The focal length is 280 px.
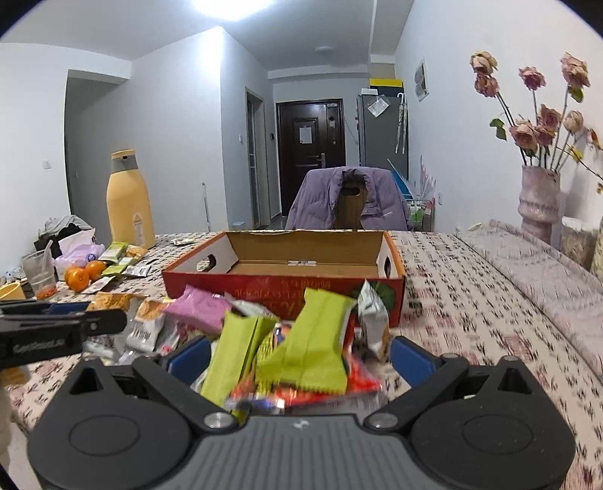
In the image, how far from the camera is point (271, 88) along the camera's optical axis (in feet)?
13.486

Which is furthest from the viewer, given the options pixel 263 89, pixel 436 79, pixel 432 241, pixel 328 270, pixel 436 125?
pixel 263 89

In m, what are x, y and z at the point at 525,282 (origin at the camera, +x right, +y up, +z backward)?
(0.400, -0.018, -0.387)

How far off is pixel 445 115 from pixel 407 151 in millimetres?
1371

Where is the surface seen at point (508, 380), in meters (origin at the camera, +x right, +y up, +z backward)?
(0.067, -0.035, -0.067)

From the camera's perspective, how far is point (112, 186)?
643 mm

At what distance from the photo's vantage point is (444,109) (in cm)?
147.9

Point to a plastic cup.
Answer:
[40,273]

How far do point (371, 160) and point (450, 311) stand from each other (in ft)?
9.689

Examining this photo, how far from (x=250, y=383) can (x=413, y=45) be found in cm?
295.7

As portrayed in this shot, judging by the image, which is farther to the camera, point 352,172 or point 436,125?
point 436,125

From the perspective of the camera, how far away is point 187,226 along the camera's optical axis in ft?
9.901

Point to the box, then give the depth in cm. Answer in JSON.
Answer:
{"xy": [282, 290], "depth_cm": 33.7}

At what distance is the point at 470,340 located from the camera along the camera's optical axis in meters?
0.293

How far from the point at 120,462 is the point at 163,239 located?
0.934 meters

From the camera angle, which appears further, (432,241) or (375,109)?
(375,109)

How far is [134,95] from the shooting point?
2482mm

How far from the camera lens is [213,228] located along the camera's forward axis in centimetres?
299.7

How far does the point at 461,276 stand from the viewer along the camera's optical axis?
46.9 cm
